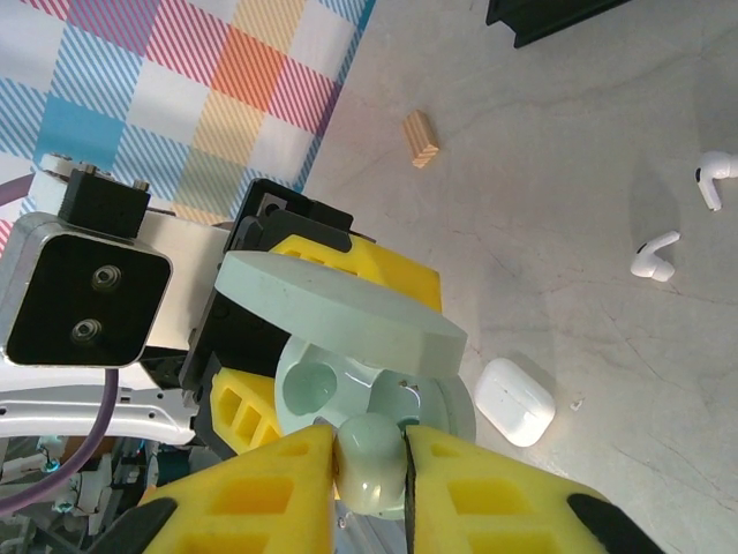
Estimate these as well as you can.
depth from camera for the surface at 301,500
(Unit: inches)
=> I'd estimate 2.5 in.
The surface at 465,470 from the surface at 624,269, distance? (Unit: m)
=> They're about 0.268 m apart.
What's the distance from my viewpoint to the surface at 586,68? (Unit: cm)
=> Roughly 34.2 cm from the viewpoint.
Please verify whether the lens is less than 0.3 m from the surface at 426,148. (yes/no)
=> No
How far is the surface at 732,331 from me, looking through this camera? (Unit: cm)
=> I'd say 23.8 cm.
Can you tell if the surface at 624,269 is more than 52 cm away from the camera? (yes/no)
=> No
